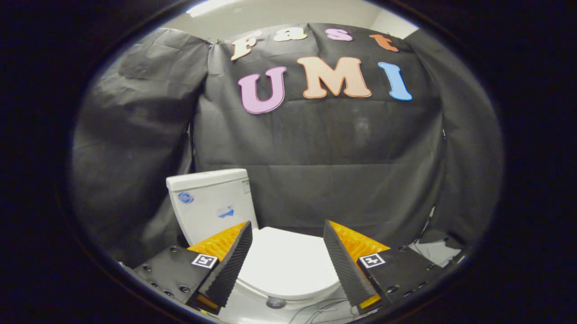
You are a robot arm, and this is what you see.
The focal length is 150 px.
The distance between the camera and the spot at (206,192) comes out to 42.9 cm.
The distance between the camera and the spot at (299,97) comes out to 64.4 cm.
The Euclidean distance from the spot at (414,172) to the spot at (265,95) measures 91.8 cm.
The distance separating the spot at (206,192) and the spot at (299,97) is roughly 62.4 cm.
